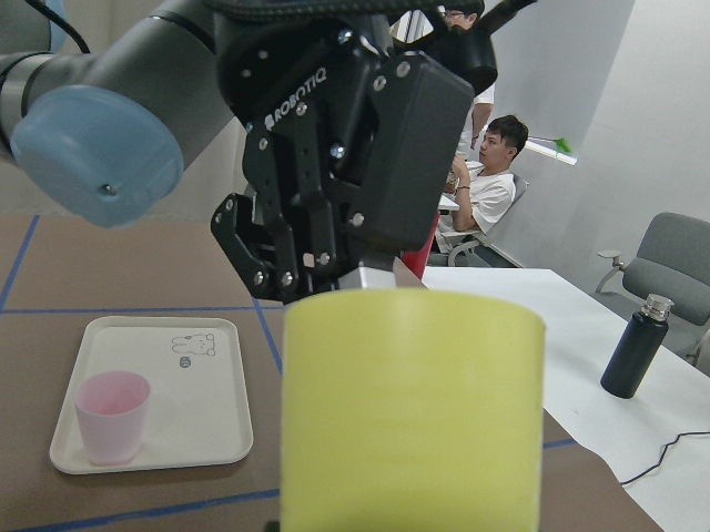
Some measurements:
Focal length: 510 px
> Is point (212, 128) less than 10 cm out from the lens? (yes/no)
No.
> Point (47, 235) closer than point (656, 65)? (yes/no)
Yes.
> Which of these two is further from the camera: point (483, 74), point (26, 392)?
The farther one is point (26, 392).
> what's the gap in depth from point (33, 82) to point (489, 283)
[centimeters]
Around 123.7 cm, I think.
